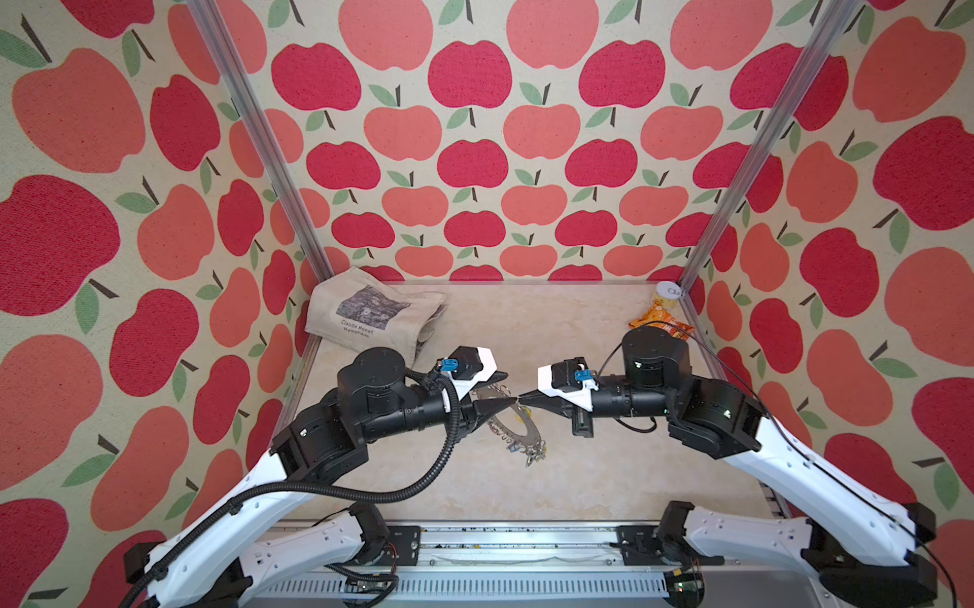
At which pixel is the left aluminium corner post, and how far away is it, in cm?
(217, 33), 73.5 cm
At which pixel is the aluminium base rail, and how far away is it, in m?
(549, 563), 0.736 m
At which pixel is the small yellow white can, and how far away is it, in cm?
(667, 291), 113.7 cm
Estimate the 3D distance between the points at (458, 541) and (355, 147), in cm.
95.6
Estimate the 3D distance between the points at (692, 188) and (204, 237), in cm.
117.8
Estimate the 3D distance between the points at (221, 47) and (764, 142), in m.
1.21
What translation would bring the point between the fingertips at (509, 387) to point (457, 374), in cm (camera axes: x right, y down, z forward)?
-6.5, -3.7, -11.5
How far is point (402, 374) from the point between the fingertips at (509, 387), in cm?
18.6
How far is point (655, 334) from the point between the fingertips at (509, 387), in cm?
20.9
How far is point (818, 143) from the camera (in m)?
0.77
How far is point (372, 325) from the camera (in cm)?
103.2
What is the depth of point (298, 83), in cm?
83.2
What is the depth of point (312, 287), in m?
1.10
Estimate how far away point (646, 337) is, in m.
0.44
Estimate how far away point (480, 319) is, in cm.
114.5
